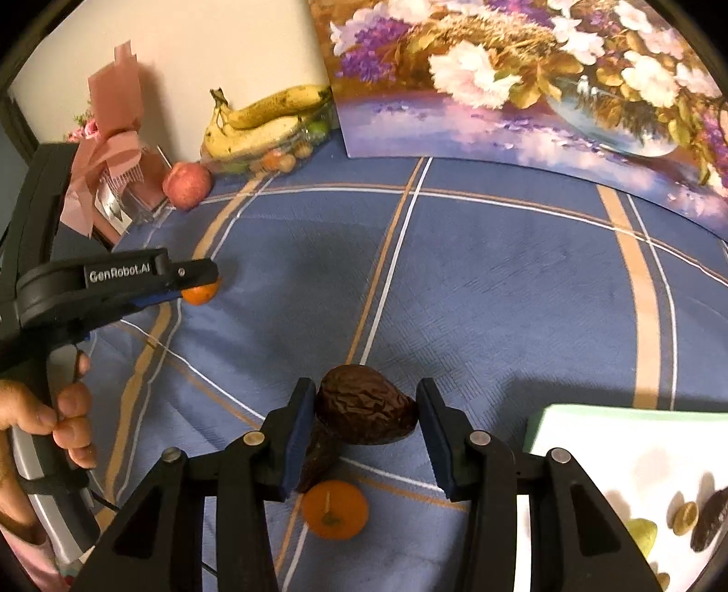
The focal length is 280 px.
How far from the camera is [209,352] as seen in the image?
211 millimetres

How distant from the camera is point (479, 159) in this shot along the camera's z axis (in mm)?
255

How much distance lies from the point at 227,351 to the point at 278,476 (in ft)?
0.562

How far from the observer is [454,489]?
0.191ft

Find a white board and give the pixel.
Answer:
(594, 452)

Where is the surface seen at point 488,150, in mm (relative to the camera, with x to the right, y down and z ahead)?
(127, -152, 243)

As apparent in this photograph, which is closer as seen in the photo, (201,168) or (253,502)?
(253,502)

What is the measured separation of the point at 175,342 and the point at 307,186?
216 mm

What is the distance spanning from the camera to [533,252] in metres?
0.181

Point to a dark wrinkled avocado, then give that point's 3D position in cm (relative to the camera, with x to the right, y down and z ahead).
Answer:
(364,410), at (0.0, 4.3, 10.1)

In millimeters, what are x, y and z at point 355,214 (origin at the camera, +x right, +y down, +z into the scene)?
(-8, -74, 248)

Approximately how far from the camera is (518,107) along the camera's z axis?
19.5cm

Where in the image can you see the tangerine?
(201, 294)

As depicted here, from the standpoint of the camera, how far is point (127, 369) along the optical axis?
0.231 metres

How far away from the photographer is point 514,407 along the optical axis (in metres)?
0.136

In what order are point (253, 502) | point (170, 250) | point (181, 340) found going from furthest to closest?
point (170, 250) → point (181, 340) → point (253, 502)

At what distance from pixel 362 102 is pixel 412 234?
0.169 metres

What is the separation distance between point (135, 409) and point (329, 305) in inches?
9.20

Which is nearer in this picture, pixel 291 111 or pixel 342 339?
pixel 342 339

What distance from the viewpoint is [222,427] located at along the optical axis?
17.3 centimetres
